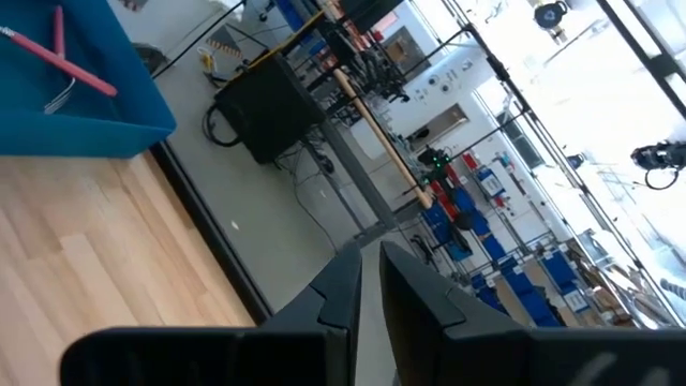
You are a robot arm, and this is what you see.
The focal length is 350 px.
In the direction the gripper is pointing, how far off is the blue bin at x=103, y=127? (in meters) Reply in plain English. The blue bin at x=103, y=127 lies ahead of the gripper tips, along the gripper axis, by 0.23m.
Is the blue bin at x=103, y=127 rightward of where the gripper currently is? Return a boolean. False
